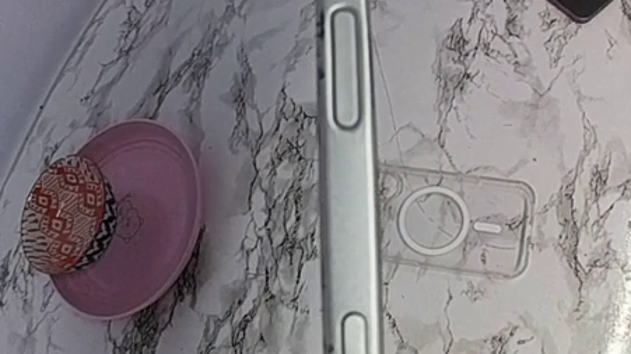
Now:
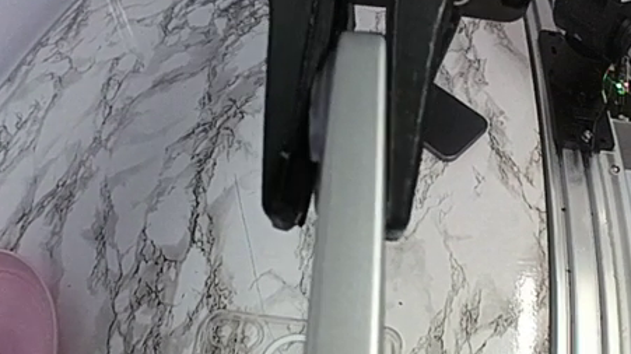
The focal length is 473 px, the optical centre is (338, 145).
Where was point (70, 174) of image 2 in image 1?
[205, 42]
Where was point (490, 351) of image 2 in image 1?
[616, 214]
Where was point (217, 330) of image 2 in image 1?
hidden
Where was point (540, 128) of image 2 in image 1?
out of view
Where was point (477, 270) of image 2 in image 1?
[608, 133]
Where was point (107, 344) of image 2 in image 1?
[248, 200]
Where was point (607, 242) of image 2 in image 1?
out of view
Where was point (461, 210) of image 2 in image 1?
[593, 72]
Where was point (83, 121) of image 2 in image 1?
out of view
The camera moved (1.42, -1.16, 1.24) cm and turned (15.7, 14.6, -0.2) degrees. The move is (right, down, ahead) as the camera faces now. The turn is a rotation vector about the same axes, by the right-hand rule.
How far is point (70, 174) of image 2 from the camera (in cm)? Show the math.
In image 1: (205, 42)
Lens distortion: too large to triangulate
Depth by eye ≈ 45.0 cm
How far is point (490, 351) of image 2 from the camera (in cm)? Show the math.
In image 1: (616, 214)
Lens distortion: too large to triangulate
Depth by eye ≈ 32.5 cm
